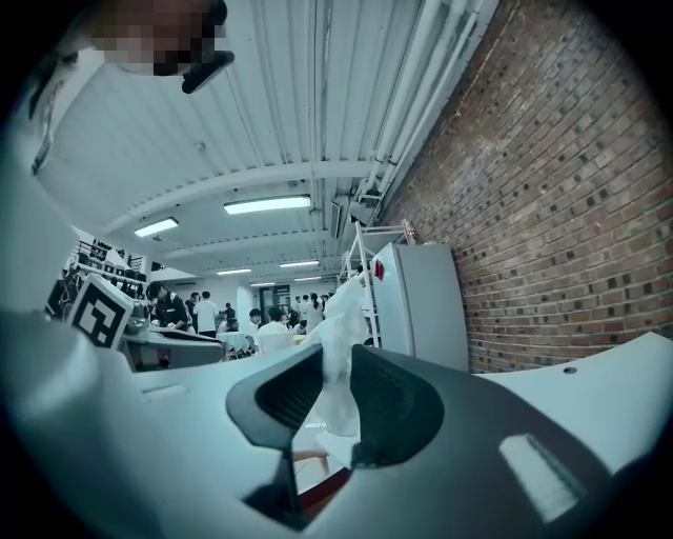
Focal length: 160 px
distance camera the spot at pixel (x=379, y=208)
I need it in centimeters. Roughly is fine. Say it as you would aloud.
Two hundred twenty-five centimetres.

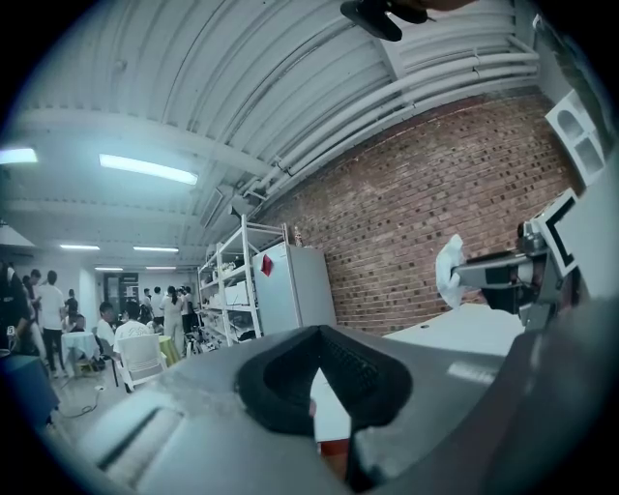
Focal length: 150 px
distance camera the spot at pixel (x=350, y=306)
I need it in centimeters. Roughly is fine. Say it as you would aloud.
One hundred thirty-six centimetres.

